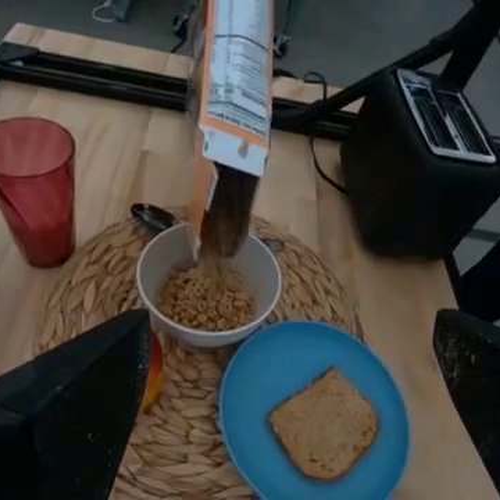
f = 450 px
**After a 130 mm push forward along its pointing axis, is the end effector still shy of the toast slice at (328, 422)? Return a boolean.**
True

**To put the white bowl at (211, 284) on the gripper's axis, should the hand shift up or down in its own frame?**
down

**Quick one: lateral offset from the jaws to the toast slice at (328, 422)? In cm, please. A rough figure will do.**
6 right

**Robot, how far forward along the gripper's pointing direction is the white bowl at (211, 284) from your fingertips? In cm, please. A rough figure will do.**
35

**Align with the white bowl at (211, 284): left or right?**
left

